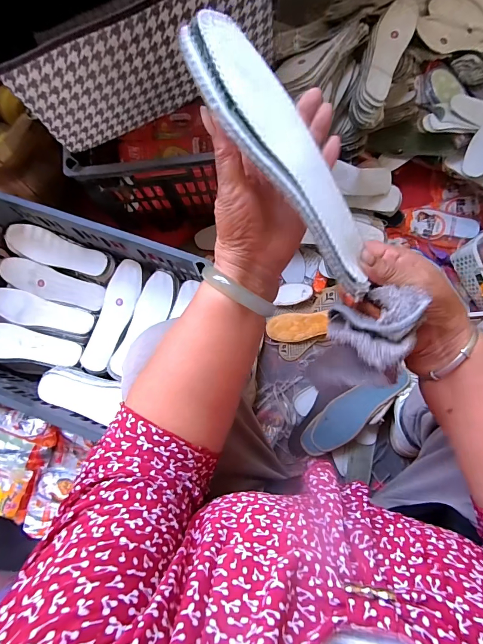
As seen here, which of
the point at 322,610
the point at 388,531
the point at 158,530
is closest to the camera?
the point at 322,610

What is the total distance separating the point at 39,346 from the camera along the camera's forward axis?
0.718m

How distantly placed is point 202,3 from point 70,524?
0.647 metres

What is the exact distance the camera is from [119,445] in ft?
0.950

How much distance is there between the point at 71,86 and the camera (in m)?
0.542

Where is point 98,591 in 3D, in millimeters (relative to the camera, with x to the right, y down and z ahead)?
(-78, 149, 181)

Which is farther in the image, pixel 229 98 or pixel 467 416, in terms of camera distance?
pixel 467 416

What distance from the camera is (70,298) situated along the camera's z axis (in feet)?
2.436

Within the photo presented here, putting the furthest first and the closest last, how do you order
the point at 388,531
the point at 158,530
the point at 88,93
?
1. the point at 88,93
2. the point at 388,531
3. the point at 158,530

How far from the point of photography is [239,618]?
183mm

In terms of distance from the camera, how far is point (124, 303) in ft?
2.346

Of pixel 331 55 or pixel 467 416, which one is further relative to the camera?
pixel 331 55

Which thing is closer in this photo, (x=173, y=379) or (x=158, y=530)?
(x=158, y=530)

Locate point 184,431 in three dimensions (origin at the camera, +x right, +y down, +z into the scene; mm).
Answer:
(-48, 94, 288)

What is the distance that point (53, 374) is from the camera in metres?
0.629

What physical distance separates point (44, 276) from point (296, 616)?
0.763 meters

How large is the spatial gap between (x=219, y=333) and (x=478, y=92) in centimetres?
89.5

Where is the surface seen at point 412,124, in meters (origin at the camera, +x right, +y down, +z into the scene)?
(0.394, -0.450, 0.810)

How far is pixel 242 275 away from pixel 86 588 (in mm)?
232

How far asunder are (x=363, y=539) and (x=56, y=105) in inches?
27.41

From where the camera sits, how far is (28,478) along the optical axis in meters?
0.777

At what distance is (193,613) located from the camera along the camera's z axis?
180 millimetres

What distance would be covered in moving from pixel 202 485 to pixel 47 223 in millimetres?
631
